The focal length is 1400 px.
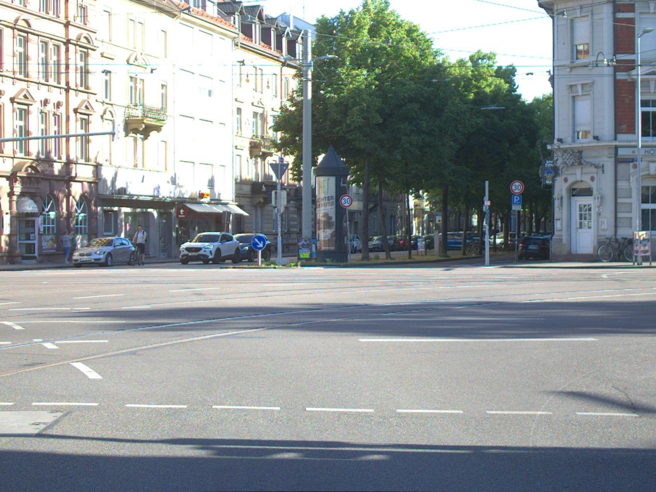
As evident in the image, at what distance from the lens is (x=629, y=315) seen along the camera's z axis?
70.6 feet

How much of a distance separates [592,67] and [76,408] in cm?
5073

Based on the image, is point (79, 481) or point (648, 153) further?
point (648, 153)

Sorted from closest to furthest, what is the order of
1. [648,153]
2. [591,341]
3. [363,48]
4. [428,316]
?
[591,341], [428,316], [648,153], [363,48]

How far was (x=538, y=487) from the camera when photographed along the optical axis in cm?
807

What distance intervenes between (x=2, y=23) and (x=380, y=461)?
60069 mm

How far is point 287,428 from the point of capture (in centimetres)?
1003

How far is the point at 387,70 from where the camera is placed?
67.7m

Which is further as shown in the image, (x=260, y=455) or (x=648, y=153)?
(x=648, y=153)

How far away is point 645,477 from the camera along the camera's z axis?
845cm

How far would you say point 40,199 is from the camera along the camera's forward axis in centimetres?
6825

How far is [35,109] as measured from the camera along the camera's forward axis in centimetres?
6926

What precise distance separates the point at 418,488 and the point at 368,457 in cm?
102

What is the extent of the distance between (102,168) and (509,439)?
67.3 m

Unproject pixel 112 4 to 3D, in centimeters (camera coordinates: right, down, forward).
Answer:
(-1182, -1313, 7673)

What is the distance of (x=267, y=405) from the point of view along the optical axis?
11.1 m

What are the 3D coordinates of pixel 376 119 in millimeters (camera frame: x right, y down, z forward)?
(2332, -6025, 67527)

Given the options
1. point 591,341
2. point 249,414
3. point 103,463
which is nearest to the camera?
point 103,463

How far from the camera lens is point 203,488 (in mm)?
7884

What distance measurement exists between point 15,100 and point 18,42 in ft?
9.08

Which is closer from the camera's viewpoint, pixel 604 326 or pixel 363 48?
pixel 604 326

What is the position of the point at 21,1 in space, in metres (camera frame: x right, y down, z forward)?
(-14.60, -11.59, 66.79)

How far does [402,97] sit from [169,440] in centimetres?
6018
